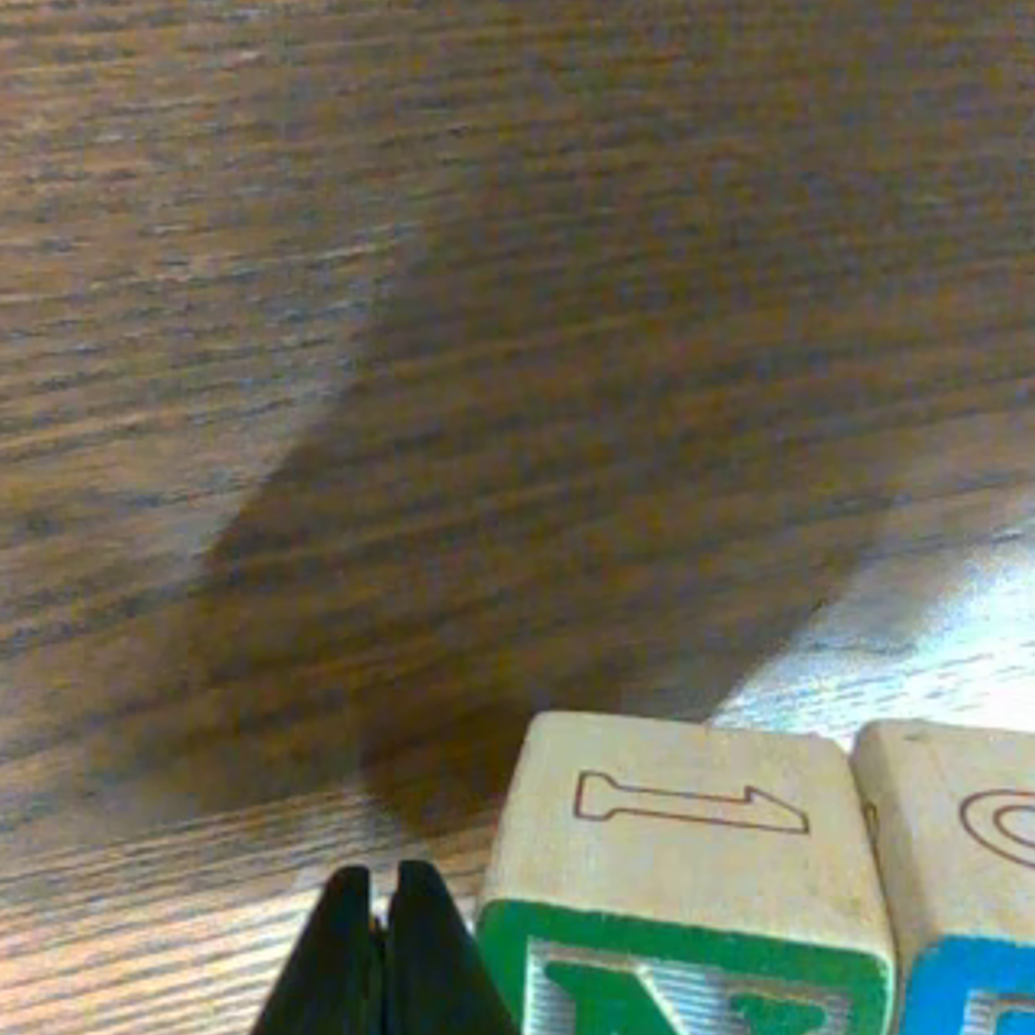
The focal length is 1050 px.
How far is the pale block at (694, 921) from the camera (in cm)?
7.5
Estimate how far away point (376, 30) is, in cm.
8.2
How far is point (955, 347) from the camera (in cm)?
11.0
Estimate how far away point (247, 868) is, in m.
0.10
